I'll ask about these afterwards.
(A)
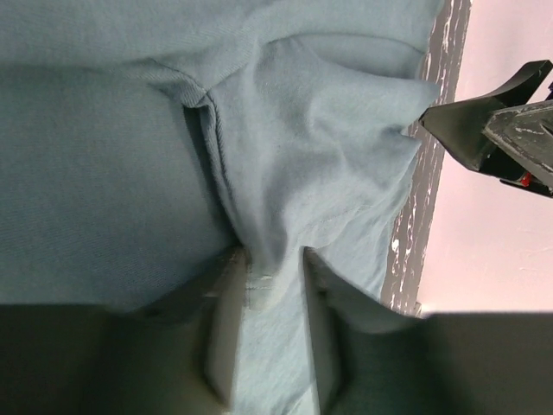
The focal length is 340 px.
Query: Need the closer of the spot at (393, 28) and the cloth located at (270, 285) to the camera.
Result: The cloth located at (270, 285).
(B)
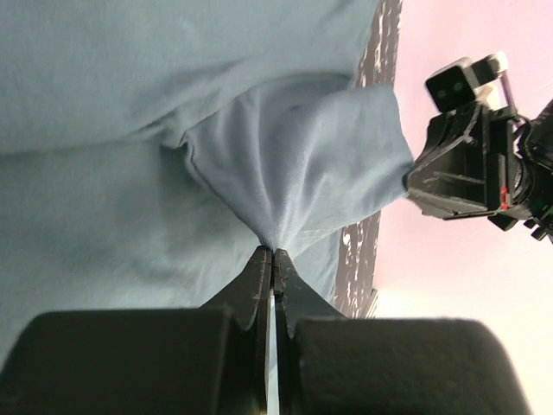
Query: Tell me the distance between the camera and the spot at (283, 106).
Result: ~8.4 inches.
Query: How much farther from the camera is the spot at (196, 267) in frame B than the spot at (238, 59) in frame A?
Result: 2.7 inches.
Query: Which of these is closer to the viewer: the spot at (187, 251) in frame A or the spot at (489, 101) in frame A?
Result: The spot at (187, 251) in frame A.
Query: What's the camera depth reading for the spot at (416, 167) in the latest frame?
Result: ~10.4 inches.
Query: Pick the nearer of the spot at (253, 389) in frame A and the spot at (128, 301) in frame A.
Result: The spot at (128, 301) in frame A.
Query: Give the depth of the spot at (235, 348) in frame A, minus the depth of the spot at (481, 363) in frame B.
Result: 3.0 inches.
